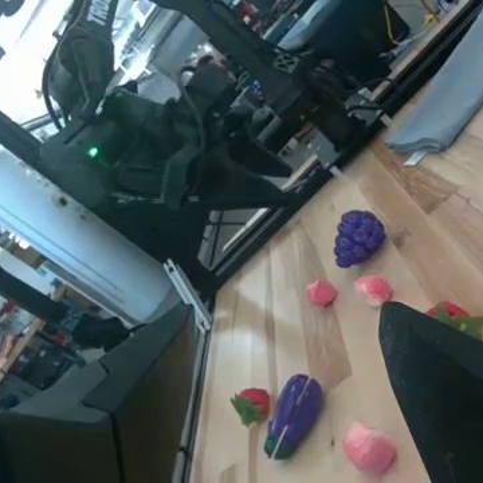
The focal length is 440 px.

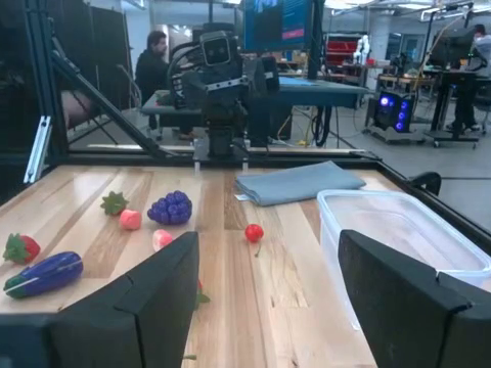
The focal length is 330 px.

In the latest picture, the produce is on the left.
